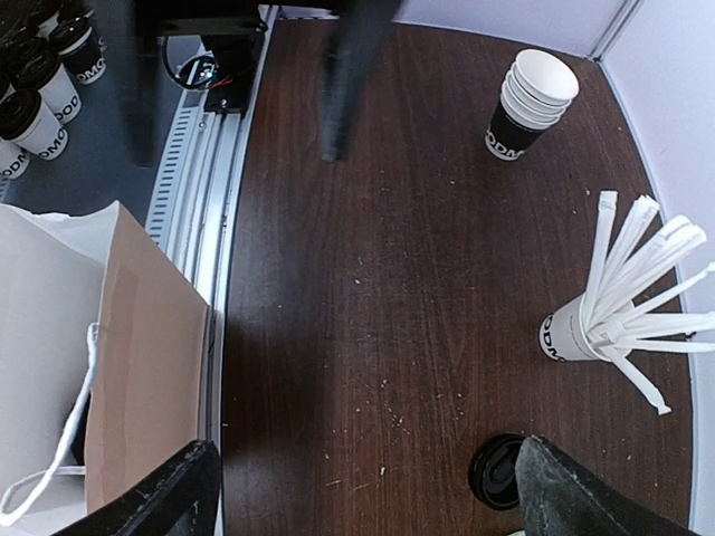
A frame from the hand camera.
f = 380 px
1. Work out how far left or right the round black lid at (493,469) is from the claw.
right: 145 mm
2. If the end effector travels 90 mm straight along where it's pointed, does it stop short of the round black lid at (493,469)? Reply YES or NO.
YES
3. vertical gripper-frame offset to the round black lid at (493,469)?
down: 271 mm
